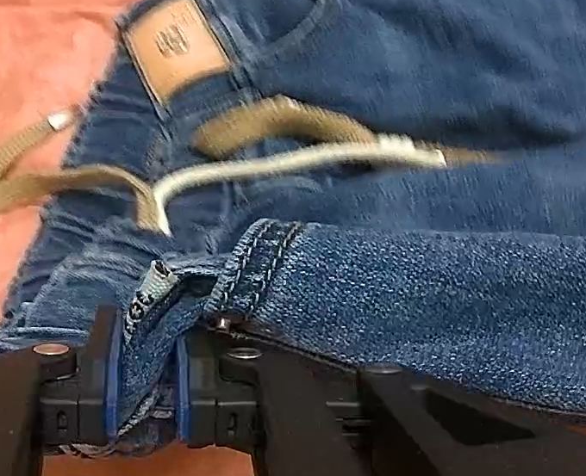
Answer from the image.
Operator: What is the distance between the camera and point (560, 116), in inches?
Robot: 10.5 inches
Operator: What is the distance between the camera and point (185, 220), in inches?
Robot: 10.4 inches
Operator: What is the distance between the camera and point (381, 102), in inches?
Robot: 11.7 inches
Operator: What is the distance between the camera and point (165, 3), in inches?
Robot: 14.4 inches
